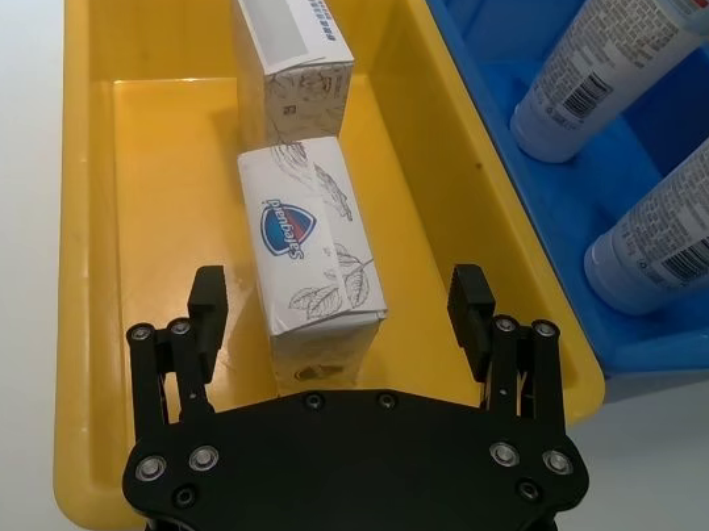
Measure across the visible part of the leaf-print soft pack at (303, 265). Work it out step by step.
True size ≈ 3.5 cm
Endpoints: (258, 275), (370, 253)
Size in the image = √((370 − 258)² + (275 − 253)²) = 114 px
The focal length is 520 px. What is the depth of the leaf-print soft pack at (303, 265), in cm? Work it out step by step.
Distance = focal length × true size ÷ size in the image = 520 × 3.5 ÷ 114 = 16.0 cm
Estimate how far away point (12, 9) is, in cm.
30.9
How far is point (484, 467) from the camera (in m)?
0.108
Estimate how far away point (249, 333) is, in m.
0.246
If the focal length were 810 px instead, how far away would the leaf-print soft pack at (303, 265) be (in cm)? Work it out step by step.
Distance = focal length × true size ÷ size in the image = 810 × 3.5 ÷ 114 = 24.9 cm
